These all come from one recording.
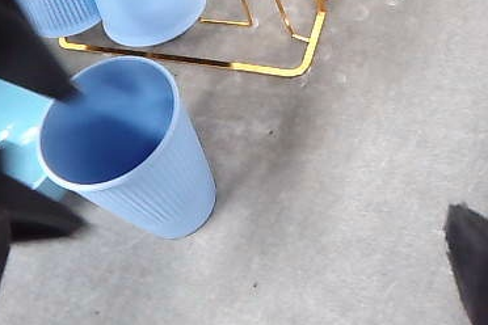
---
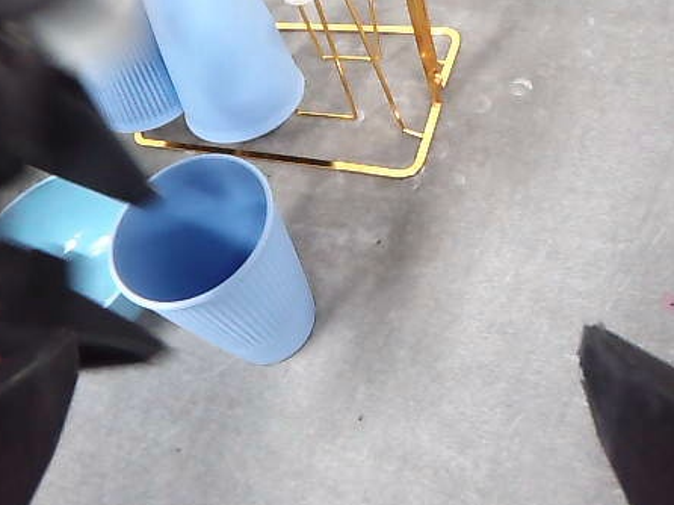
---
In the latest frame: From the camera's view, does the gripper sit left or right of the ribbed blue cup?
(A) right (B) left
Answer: A
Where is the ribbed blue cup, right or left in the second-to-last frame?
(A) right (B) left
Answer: B
